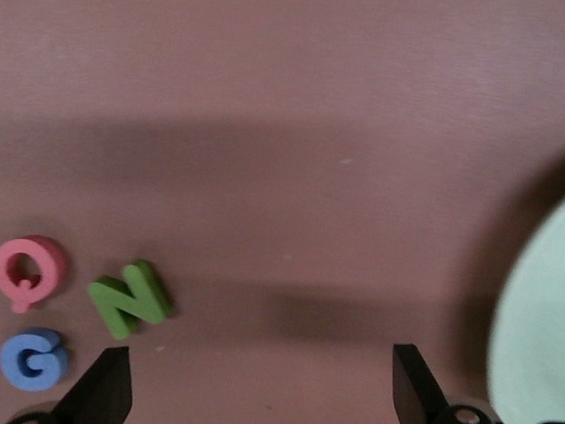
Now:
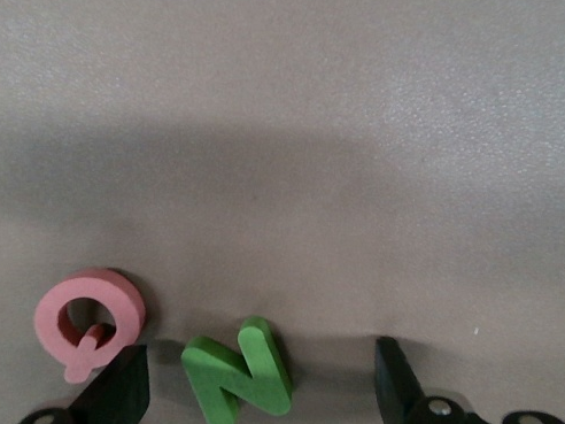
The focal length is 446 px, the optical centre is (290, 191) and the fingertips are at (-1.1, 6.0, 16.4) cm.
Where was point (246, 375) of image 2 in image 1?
[131, 297]
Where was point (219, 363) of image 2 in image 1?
[113, 291]
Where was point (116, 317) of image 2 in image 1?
[42, 267]
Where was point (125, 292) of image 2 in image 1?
[49, 251]
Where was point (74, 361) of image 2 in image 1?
[17, 297]
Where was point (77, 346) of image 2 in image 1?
[18, 286]
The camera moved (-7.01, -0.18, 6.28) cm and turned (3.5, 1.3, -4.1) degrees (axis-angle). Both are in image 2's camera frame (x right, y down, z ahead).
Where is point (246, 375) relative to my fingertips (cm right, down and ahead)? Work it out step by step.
Same point in image 1: (131, 297)
Lens distortion: small
Without the rotation = (131, 297) rotated by (-3.5, -1.3, 4.1) degrees = (108, 315)
Disparity in x = 108 - 246 = -138 px
Pixels from centre = 108 - 290 = -182 px
Depth = (focal length * move right - pixels from centre * move ahead) / disparity = (446 * (-7.01) - (-182) * 6.28) / (-138) = (-3126.46 - (-1142.96)) / (-138) = -1983.5 / (-138) = 14.4 cm
Right of the camera = (x - centre x) * depth / focal length = (246 - 290) * 14.4 / 446 = -1.4 cm
Down from the camera = (y - centre y) * depth / focal length = (375 - 191) * 14.4 / 446 = 5.9 cm
From the fingertips = (right, down, depth) - fingertips = (-1.4, 5.9, 14.4) - (-1.1, 6.0, 16.4) = (-0.3, -0.1, -2.0) cm
Would the fingertips close on that exact spot? yes
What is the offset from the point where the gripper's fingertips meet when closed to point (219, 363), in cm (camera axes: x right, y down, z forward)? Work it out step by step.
Same point in image 1: (113, 291)
Lens distortion: small
Without the rotation = (113, 291) rotated by (-3.5, -1.3, 4.1) degrees = (91, 307)
Disparity in x = 91 - 219 = -128 px
Pixels from centre = 91 - 290 = -199 px
Depth = (focal length * move right - pixels from centre * move ahead) / disparity = (446 * (-7.01) - (-199) * 6.28) / (-128) = (-3126.46 - (-1249.72)) / (-128) = -1876.74 / (-128) = 14.7 cm
Right of the camera = (x - centre x) * depth / focal length = (219 - 290) * 14.7 / 446 = -2.3 cm
Down from the camera = (y - centre y) * depth / focal length = (363 - 191) * 14.7 / 446 = 5.7 cm
From the fingertips = (right, down, depth) - fingertips = (-2.3, 5.7, 14.7) - (-1.1, 6.0, 16.4) = (-1.2, -0.3, -1.7) cm
Would the fingertips close on that exact spot? yes
